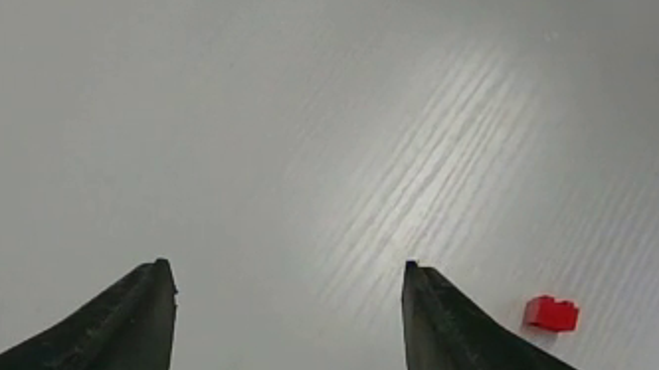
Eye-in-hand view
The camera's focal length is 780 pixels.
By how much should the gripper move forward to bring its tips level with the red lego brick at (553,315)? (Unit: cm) Still 7.5 cm.
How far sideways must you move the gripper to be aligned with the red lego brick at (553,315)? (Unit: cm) Roughly 9.9 cm right.
